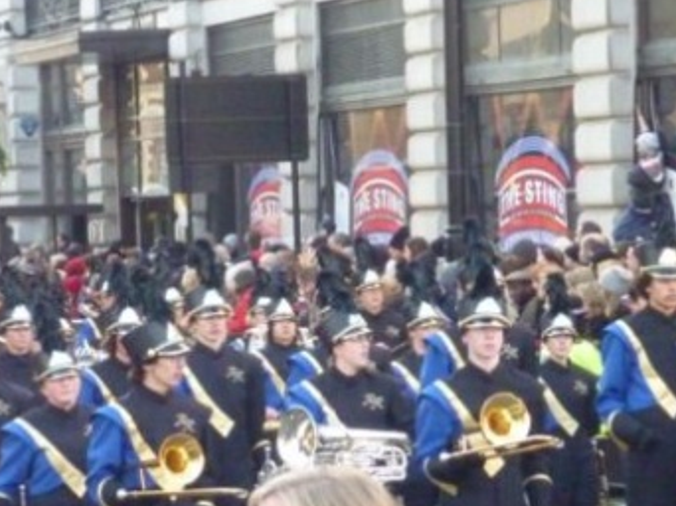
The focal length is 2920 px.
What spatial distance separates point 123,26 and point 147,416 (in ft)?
108

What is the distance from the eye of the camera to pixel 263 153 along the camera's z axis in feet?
101

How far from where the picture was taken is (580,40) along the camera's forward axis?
30.3 meters

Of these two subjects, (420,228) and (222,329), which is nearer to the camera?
(222,329)

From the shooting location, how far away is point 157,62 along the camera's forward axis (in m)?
43.3

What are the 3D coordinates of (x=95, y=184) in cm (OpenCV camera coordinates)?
(-388, -109, 4680)

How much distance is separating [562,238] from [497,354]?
48.2 feet

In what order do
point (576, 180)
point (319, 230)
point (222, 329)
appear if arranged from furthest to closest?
point (319, 230), point (576, 180), point (222, 329)

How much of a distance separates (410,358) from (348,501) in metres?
12.2

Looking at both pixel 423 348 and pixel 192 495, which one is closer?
pixel 192 495

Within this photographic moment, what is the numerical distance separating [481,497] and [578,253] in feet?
34.9

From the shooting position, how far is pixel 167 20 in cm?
4317

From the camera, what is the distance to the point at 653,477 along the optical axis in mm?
13574

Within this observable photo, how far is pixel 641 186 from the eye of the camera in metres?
24.2

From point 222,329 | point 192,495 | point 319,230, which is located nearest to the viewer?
point 192,495

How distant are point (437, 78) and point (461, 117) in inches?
439

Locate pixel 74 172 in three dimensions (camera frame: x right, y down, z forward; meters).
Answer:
(-4.44, -1.35, 49.18)

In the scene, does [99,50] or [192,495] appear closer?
[192,495]

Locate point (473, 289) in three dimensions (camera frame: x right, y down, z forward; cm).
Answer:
(78, 21, 1675)

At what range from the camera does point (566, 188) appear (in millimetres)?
28941

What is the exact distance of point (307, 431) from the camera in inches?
559

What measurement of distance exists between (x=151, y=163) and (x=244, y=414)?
27986mm

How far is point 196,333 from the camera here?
50.4 ft
